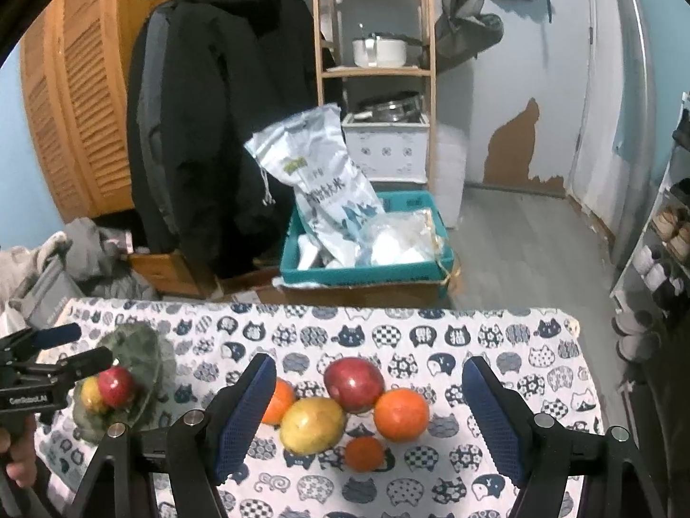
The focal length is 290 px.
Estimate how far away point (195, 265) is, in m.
0.91
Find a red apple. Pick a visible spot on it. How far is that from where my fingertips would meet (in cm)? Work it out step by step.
Where the fingertips would meet: pixel (369, 365), depth ~ 12.9 cm
Red apple: pixel (354, 385), depth ~ 32.1 cm
Forward = object depth - fingertip depth = 32.1 - 12.9 = 19.2 cm
Right of the fingertips ~ -1.6 cm
Down from the fingertips ~ 7.8 cm
Total distance = sqrt(forward**2 + right**2 + down**2) = sqrt(19.2**2 + (-1.6)**2 + 7.8**2) = 20.8 cm
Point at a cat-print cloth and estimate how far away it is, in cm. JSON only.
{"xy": [427, 499], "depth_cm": 26.6}
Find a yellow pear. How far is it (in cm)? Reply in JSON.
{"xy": [311, 425], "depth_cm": 28.4}
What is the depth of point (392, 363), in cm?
40.1
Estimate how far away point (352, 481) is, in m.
0.29
